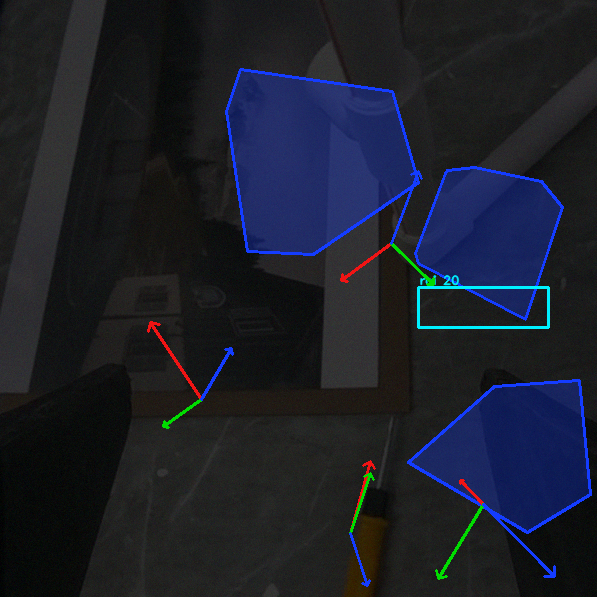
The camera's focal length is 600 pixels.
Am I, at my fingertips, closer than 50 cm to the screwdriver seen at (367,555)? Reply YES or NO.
YES

